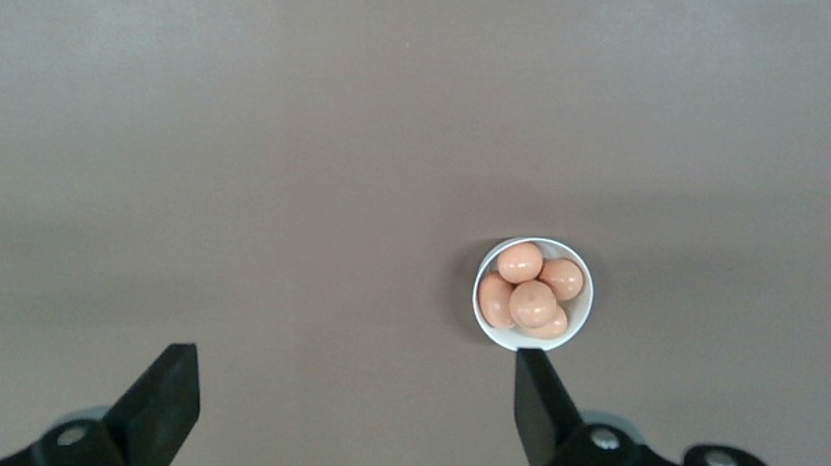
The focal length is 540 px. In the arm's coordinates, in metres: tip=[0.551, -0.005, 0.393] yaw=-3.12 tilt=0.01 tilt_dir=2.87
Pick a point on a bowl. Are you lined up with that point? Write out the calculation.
Bowl: at (581, 310)
Spot straight below the gripper: (380, 176)
Error right in the picture ≈ 0.197 m
Error up in the picture ≈ -0.129 m
Picture right, in the arm's axes = (cos(yaw), sin(yaw)) = (cos(-3.12), sin(-3.12)) = (-1.000, -0.022)
Picture up, in the arm's axes = (-sin(yaw), cos(yaw)) = (0.022, -1.000)
Move = error right · picture right + error up · picture up = 0.197 · (-1.000, -0.022) + (-0.129) · (0.022, -1.000) = (-0.200, 0.125) m
New position = tip + move = (0.551, -0.005) + (-0.200, 0.125) = (0.351, 0.120) m
Length of the move = √((-0.200)² + 0.125²) = 0.236 m
Lined up (within 0.02 m)? 0.236 ≥ 0.02, so no
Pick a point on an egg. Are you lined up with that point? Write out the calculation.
Egg: at (520, 264)
Spot straight below the gripper: (380, 176)
Error right in the picture ≈ 0.133 m
Error up in the picture ≈ -0.079 m
Picture right, in the arm's axes = (cos(yaw), sin(yaw)) = (cos(-3.12), sin(-3.12)) = (-1.000, -0.022)
Picture up, in the arm's axes = (-sin(yaw), cos(yaw)) = (0.022, -1.000)
Move = error right · picture right + error up · picture up = 0.133 · (-1.000, -0.022) + (-0.079) · (0.022, -1.000) = (-0.135, 0.076) m
New position = tip + move = (0.551, -0.005) + (-0.135, 0.076) = (0.416, 0.071) m
Length of the move = √((-0.135)² + 0.076²) = 0.155 m
Lined up (within 0.02 m)? 0.155 ≥ 0.02, so no
